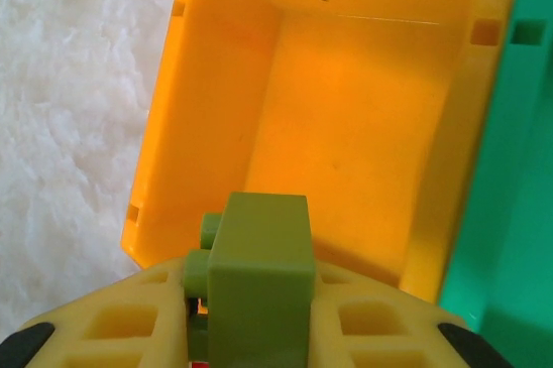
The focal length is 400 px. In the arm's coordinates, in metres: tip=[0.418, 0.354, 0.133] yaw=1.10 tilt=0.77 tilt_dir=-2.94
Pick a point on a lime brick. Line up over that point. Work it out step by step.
Lime brick: pixel (259, 272)
Spot straight below the gripper: (372, 227)
Error right in the image ≈ 0.014 m, ignoring height (the point only appears left of the landing spot because of the viewpoint)
Error up in the image ≈ 0.007 m, ignoring height (the point only appears below the landing spot because of the viewpoint)
Image right, in the arm's axes = (cos(yaw), sin(yaw)) = (cos(1.10), sin(1.10)) = (0.454, 0.891)
Image up, in the arm's axes = (-sin(yaw), cos(yaw)) = (-0.891, 0.454)
Move = error right × image right + error up × image up = 0.014 × (0.454, 0.891) + 0.007 × (-0.891, 0.454) = (0.000, 0.016) m
Target = tip + move = (0.418, 0.354) + (0.000, 0.016) = (0.418, 0.370) m
Distance to move = √(0.000² + 0.016²) = 0.016 m
Lined up before the move (within 0.02 m)? 0.016 < 0.02, so yes
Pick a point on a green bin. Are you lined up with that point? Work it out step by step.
Green bin: pixel (528, 187)
Spot straight below the gripper: (372, 227)
Error right in the image ≈ 0.064 m
Error up in the image ≈ 0.019 m
Image right, in the arm's axes = (cos(yaw), sin(yaw)) = (cos(1.10), sin(1.10)) = (0.454, 0.891)
Image up, in the arm's axes = (-sin(yaw), cos(yaw)) = (-0.891, 0.454)
Move = error right × image right + error up × image up = 0.064 × (0.454, 0.891) + 0.019 × (-0.891, 0.454) = (0.012, 0.066) m
Target = tip + move = (0.418, 0.354) + (0.012, 0.066) = (0.430, 0.420) m
Distance to move = √(0.012² + 0.066²) = 0.067 m
Lined up (within 0.02 m)? 0.067 ≥ 0.02, so no
